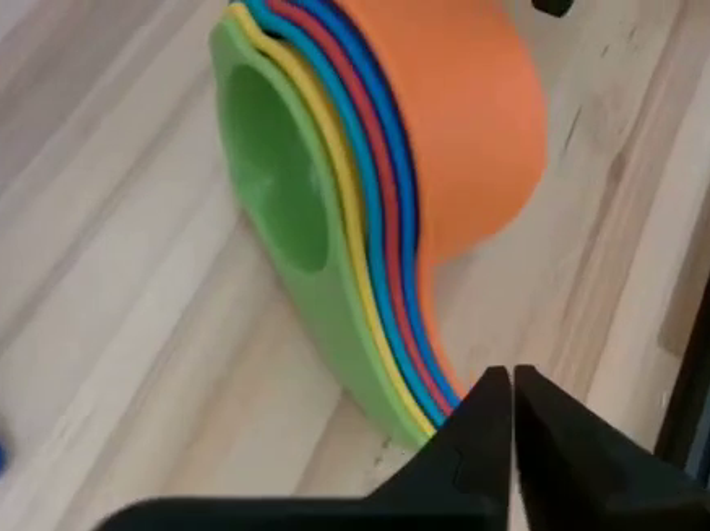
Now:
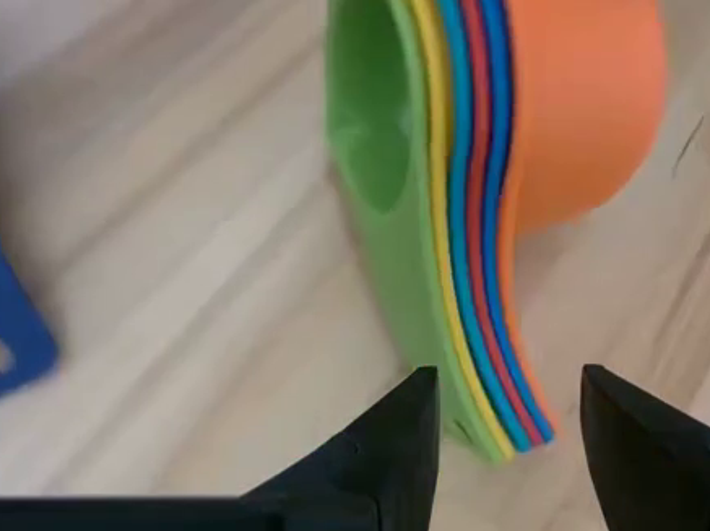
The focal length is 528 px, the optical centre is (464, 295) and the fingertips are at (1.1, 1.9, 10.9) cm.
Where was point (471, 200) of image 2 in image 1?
[390, 264]
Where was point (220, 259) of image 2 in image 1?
[152, 325]
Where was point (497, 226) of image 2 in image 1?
[416, 278]
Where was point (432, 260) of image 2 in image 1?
[361, 314]
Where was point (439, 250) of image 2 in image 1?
[366, 306]
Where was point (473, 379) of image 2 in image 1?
[405, 393]
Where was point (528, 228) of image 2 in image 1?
[442, 257]
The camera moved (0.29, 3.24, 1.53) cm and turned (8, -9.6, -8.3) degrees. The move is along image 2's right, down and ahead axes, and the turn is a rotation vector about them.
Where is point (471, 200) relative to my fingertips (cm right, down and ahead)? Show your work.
Same point in image 1: (390, 264)
Lens distortion: small
With the camera's turn undone = (390, 264) rotated by (-8, 9.6, 8.3) degrees = (479, 334)
Shift in y = 334 - 200 = 134 px
Pixels from centre = 334 - 295 = 39 px
Depth = (focal length × move down - pixels from centre × move ahead) / shift = (528 × 3.24 - 39 × 1.53) / 134 = (1710.72 - 59.67) / 134 = 1651.05 / 134 = 12.3 cm
Right of the camera = (x - centre x) × depth / focal length = (471 - 464) × 12.3 / 528 = 0.2 cm
Down from the camera = (y - centre y) × depth / focal length = (200 - 295) × 12.3 / 528 = -2.2 cm
From the fingertips = (right, down, depth) - fingertips = (0.2, -2.2, 12.3) - (1.1, 1.9, 10.9) = (-0.9, -4.1, 1.4) cm
Between the fingers? no
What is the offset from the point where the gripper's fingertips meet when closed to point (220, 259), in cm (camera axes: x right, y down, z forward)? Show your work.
Same point in image 1: (152, 325)
Lens distortion: small
With the camera's turn undone = (152, 325) rotated by (-8, 9.6, 8.3) degrees = (253, 358)
Shift in y = 358 - 259 = 99 px
Pixels from centre = 358 - 295 = 63 px
Depth = (focal length × move down - pixels from centre × move ahead) / shift = (528 × 3.24 - 63 × 1.53) / 99 = (1710.72 - 96.39) / 99 = 1614.33 / 99 = 16.3 cm
Right of the camera = (x - centre x) × depth / focal length = (220 - 464) × 16.3 / 528 = -7.5 cm
Down from the camera = (y - centre y) × depth / focal length = (259 - 295) × 16.3 / 528 = -1.1 cm
From the fingertips = (right, down, depth) - fingertips = (-7.5, -1.1, 16.3) - (1.1, 1.9, 10.9) = (-8.6, -3.0, 5.4) cm
Between the fingers? no
